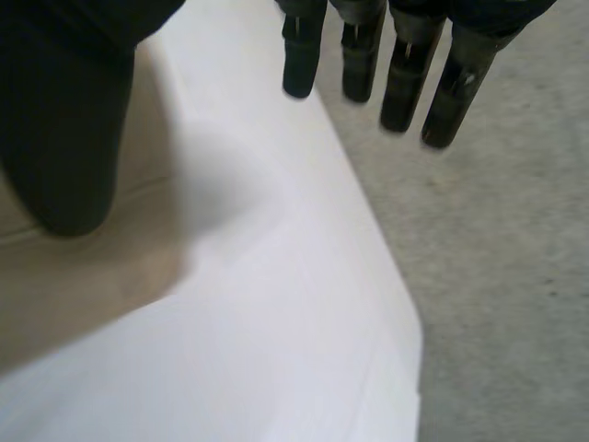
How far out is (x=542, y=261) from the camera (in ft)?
1.795

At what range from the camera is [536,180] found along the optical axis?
51.9 cm

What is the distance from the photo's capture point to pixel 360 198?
24.00 inches

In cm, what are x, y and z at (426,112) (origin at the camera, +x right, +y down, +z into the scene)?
(20.5, -15.9, 54.8)

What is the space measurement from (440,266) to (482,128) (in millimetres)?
232

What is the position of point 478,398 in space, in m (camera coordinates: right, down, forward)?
(0.344, 0.332, 0.662)

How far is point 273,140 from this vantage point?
1.510ft

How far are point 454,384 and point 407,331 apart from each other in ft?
0.595

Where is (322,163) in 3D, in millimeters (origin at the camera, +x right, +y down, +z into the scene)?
(47, -81, 542)

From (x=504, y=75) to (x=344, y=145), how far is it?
0.247 metres

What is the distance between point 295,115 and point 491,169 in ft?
0.993

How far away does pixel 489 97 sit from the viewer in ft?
1.676

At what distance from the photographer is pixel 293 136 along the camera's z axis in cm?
49.8

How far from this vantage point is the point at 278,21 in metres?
0.568

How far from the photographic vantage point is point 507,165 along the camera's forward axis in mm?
528

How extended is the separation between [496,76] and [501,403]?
559 mm

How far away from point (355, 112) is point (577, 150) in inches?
12.30

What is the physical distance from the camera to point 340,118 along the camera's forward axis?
0.602 metres
